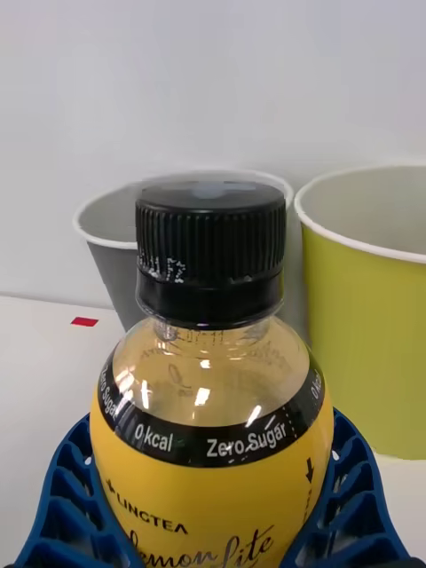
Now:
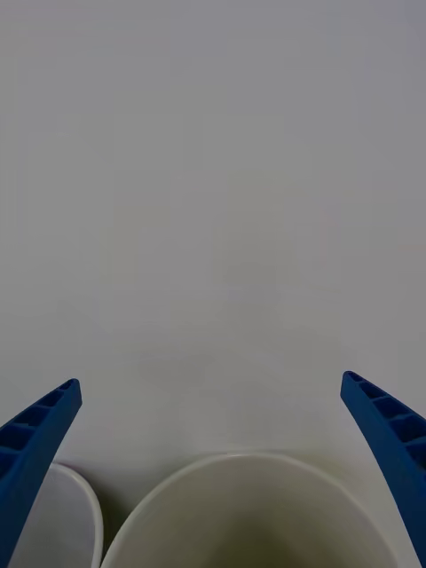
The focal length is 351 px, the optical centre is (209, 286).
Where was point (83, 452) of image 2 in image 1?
[260, 165]
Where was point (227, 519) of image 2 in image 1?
[380, 234]
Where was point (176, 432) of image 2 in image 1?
[349, 145]
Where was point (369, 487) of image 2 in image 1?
out of view
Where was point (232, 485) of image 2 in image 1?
[394, 198]
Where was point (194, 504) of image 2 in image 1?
[357, 208]
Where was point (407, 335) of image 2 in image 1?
out of view
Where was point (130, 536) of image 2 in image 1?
[314, 197]
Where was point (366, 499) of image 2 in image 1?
out of view
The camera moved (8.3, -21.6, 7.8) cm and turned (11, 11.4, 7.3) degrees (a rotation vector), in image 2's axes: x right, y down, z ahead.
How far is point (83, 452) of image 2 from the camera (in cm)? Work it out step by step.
In image 1: (260, 165)
Lens distortion: small
Without the rotation = (260, 165) rotated by (-11, -11.4, -7.3) degrees = (178, 236)
Parallax in y = 236 − 452 = -216 px
Pixels from centre = 236 − 286 = -50 px
Depth = (focal length × move down − pixels from centre × move ahead) / parallax = (351 × (-21.6) − (-50) × 7.8) / (-216) = (-7581.6 − (-390)) / (-216) = -7191.6 / (-216) = 33.3 cm
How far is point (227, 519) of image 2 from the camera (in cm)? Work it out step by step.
In image 1: (380, 234)
Lens distortion: small
Without the rotation = (380, 234) rotated by (-11, -11.4, -7.3) degrees = (296, 288)
Parallax in y = 288 − 519 = -231 px
Pixels from centre = 288 − 286 = 2 px
Depth = (focal length × move down − pixels from centre × move ahead) / parallax = (351 × (-21.6) − 2 × 7.8) / (-231) = (-7581.6 − 15.6) / (-231) = -7597.2 / (-231) = 32.9 cm
